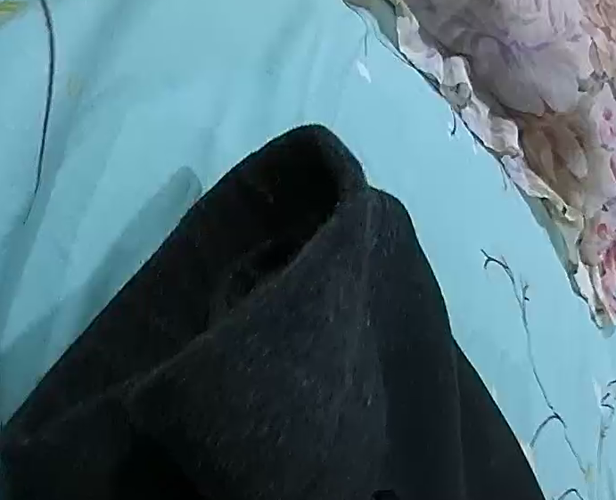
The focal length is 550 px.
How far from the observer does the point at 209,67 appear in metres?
0.193

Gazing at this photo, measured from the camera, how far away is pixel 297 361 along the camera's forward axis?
0.092 metres

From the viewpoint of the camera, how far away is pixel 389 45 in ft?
1.040

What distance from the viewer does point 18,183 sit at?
0.118 meters

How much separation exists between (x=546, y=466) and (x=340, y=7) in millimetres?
279

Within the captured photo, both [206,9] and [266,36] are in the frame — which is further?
[266,36]

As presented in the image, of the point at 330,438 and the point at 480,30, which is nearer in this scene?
the point at 330,438

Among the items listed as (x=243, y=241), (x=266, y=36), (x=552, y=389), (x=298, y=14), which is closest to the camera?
(x=243, y=241)

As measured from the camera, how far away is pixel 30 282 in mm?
115

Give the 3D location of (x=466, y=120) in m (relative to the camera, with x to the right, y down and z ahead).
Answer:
(0.107, -0.088, 0.351)

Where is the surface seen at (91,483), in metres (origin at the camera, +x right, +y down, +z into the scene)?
(-0.039, 0.042, 0.088)

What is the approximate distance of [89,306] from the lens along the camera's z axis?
125mm

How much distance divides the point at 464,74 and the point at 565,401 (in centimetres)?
22.4

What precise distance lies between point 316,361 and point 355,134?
0.170 meters

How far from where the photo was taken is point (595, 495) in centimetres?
32.4

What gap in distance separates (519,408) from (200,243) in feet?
0.714

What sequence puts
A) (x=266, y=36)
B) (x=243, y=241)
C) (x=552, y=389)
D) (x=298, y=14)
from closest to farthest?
1. (x=243, y=241)
2. (x=266, y=36)
3. (x=298, y=14)
4. (x=552, y=389)

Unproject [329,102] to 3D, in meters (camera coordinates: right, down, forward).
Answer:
(0.011, -0.067, 0.243)

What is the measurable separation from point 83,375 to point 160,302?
0.024 meters

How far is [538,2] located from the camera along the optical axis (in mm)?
352

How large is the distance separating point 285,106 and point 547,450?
234 mm

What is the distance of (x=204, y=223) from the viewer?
5.05 inches

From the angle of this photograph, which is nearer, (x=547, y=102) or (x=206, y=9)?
(x=206, y=9)
